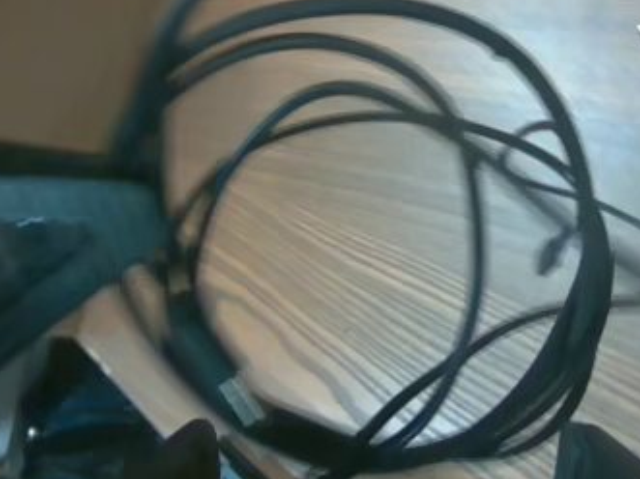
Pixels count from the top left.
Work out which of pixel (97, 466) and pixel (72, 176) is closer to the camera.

pixel (72, 176)

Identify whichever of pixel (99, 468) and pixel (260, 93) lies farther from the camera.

pixel (99, 468)

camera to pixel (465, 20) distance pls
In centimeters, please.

43.8

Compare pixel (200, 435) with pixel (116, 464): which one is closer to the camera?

pixel (200, 435)

